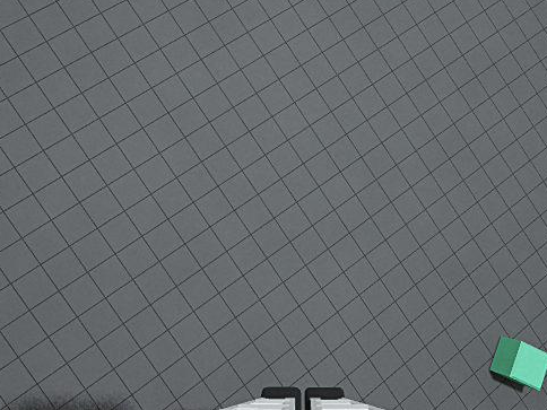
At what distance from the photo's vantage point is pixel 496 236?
1.323 feet

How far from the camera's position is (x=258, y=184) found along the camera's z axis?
0.367m

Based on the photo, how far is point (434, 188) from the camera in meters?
0.395

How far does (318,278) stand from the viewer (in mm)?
371

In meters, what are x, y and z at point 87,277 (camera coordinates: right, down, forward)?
(-0.112, 0.044, 0.340)

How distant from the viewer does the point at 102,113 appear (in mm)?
349

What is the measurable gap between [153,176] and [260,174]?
2.74 inches

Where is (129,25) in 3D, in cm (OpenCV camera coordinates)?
(-9.3, -11.6, 35.7)

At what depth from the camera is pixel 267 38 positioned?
0.376m

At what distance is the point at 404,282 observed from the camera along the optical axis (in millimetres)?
384

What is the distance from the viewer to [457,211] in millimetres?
398

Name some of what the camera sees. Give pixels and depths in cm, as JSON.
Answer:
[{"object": "cube", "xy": [520, 363], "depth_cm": 37.1}]

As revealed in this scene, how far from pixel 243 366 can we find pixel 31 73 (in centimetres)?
22.5
